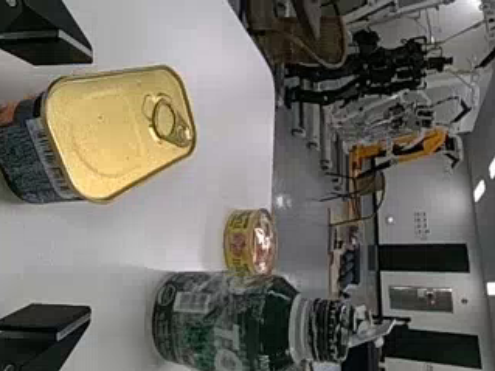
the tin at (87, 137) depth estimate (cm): 14.6
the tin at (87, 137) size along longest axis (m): 0.107
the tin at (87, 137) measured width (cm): 5.5
